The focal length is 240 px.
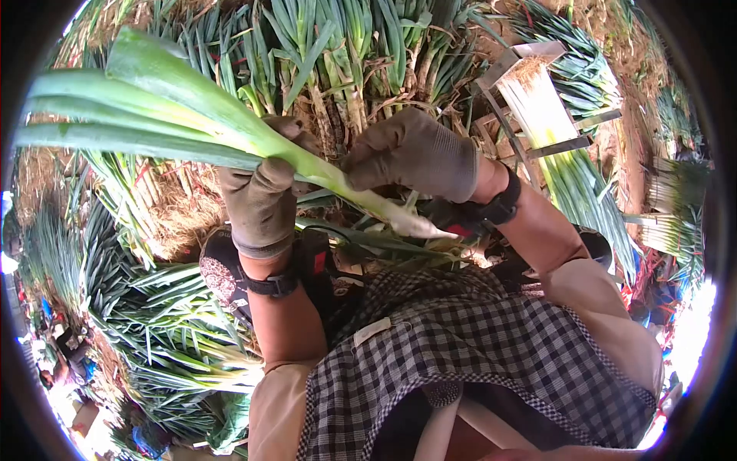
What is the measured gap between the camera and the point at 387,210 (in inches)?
10.22

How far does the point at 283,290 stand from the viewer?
0.810 feet

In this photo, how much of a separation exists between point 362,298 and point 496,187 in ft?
0.94

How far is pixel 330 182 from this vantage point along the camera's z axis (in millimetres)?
188

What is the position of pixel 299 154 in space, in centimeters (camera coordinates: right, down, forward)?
(-4.4, -5.3, 15.7)

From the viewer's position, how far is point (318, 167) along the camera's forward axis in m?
0.17

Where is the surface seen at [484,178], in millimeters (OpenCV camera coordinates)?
(109, -45, 185)

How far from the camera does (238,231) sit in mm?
188

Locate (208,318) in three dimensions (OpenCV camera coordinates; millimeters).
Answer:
(-595, 345, 729)

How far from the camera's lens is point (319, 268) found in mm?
290

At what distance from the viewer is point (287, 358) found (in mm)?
309

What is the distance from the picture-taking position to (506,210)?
8.10 inches

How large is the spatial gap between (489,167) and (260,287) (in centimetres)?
26.4

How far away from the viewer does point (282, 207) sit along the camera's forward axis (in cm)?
20.0
